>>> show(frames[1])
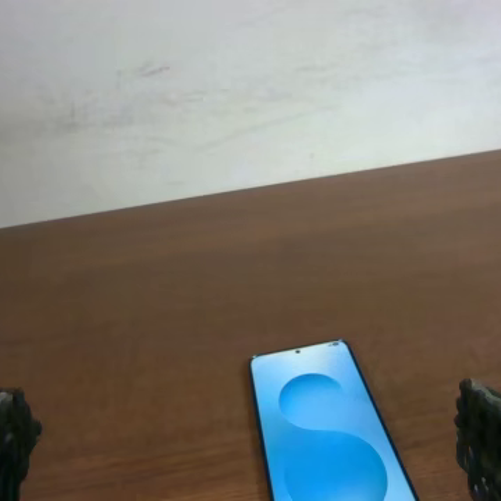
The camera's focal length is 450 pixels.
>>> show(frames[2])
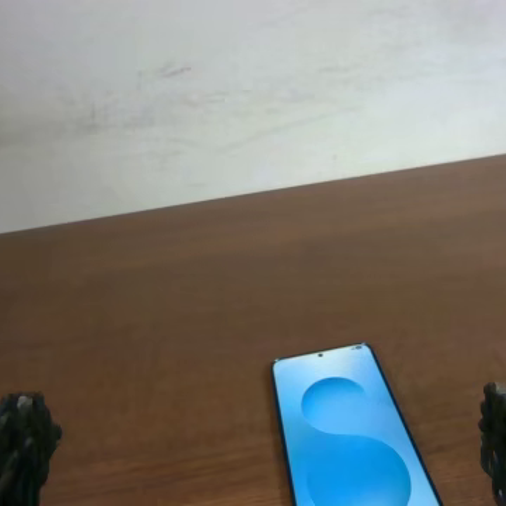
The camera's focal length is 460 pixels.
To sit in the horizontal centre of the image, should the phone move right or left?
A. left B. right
A
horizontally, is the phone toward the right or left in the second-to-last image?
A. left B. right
B
